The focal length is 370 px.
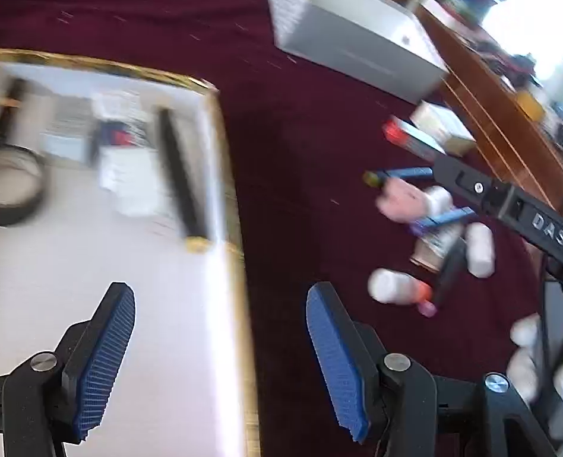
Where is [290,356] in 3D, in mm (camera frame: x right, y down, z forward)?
(8, 90, 245)

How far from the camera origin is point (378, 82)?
1.887 ft

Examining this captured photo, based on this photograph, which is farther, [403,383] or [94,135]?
[94,135]

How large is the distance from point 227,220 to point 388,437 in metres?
0.189

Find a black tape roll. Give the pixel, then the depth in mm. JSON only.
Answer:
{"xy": [8, 187], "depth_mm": 201}

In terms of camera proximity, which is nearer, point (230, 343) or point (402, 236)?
point (230, 343)

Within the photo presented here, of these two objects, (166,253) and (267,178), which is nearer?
(166,253)

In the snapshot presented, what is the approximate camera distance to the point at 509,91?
995 millimetres

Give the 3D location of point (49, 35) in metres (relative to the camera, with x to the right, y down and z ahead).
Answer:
(-0.255, -0.218, 0.307)

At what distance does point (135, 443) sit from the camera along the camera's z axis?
0.164 meters

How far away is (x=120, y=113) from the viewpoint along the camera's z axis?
0.244 m

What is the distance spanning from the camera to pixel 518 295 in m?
0.451

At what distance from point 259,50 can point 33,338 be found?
1.507 ft

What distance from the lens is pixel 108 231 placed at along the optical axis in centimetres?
22.7

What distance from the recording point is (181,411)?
188 millimetres

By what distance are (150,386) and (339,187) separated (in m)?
0.269

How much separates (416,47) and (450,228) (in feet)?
1.372

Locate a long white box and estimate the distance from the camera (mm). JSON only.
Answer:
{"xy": [353, 35], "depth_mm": 482}

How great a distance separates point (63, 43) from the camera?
310mm
